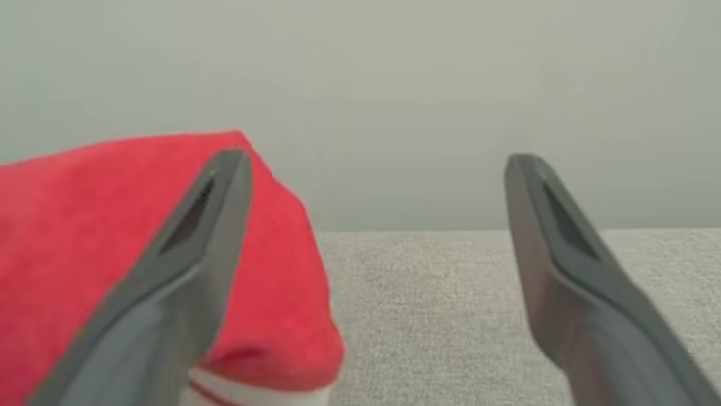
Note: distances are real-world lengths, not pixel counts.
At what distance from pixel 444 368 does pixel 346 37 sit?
31.5 cm

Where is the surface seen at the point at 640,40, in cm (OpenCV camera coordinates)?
(22.5, -12.9, 50.0)

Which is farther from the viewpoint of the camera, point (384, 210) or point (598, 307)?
point (384, 210)

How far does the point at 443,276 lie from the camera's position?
0.362m

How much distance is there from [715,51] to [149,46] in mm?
474

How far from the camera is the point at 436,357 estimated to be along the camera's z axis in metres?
0.304

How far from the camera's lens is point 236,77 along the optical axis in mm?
554

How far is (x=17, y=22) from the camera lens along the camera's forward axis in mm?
553

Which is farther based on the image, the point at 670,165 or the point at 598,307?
the point at 670,165

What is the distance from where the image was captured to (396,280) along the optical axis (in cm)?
36.0

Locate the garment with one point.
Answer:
(44,257)

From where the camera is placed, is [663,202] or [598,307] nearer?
[598,307]

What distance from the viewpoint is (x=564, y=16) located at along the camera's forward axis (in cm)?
49.6

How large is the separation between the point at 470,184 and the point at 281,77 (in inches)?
7.66

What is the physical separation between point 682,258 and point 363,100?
0.282 meters

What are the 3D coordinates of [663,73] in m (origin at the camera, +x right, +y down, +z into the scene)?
(0.247, -0.105, 0.512)

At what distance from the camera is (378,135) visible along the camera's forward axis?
1.864 ft

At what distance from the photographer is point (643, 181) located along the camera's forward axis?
56.4cm
